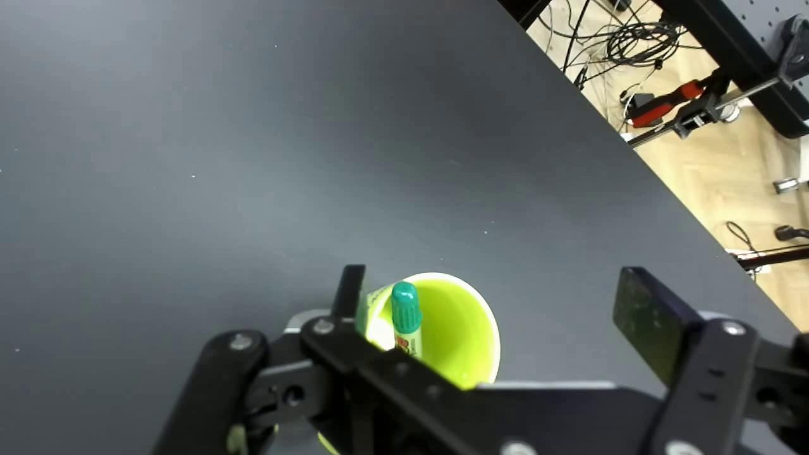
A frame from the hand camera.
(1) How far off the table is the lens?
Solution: The camera is 34.7 cm above the table.
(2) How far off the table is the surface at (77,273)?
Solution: Relative to the table, the height of the surface at (77,273) is 0.0 cm.
